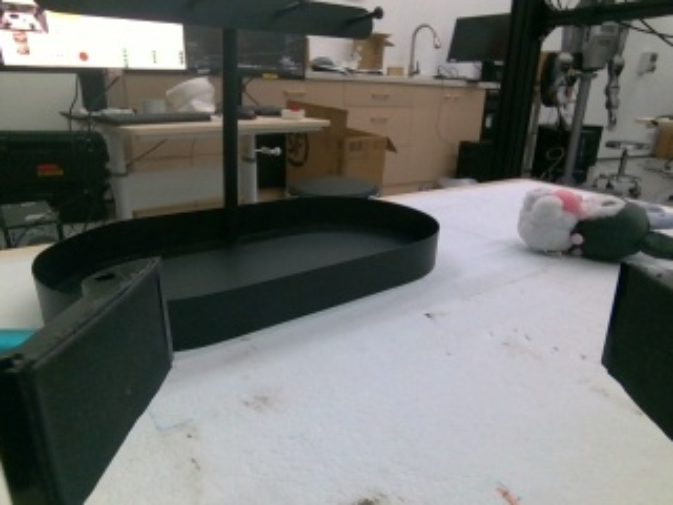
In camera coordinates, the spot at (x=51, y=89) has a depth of 256 cm.
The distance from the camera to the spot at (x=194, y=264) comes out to 35 cm.
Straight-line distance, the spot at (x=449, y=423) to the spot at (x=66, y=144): 271 cm.
